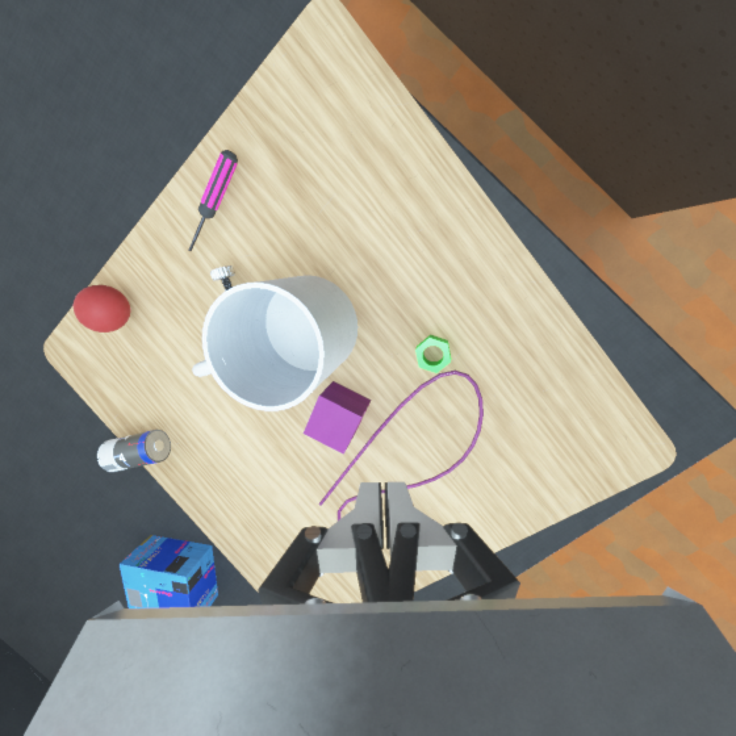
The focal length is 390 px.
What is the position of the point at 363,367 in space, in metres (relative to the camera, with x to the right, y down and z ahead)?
(-0.004, -0.001, 0.337)

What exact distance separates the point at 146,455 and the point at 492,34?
0.957 meters

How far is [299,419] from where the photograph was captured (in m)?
0.365

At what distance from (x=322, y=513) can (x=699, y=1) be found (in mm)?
651

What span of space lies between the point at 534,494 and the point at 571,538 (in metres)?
0.052

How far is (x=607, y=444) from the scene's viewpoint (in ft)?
1.020

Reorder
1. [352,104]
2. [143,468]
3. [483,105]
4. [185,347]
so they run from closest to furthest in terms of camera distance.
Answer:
[352,104], [185,347], [143,468], [483,105]

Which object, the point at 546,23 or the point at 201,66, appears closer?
the point at 201,66

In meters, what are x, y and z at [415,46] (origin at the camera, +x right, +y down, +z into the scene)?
(0.118, -0.788, 0.955)

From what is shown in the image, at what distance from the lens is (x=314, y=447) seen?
370mm

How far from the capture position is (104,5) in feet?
0.987

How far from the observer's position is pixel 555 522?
0.339 metres

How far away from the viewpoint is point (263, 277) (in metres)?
0.334

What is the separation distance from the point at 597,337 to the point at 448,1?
88.3cm

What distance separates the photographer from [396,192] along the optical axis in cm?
29.3

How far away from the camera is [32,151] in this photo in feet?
1.142

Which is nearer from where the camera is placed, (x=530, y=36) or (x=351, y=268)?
(x=351, y=268)
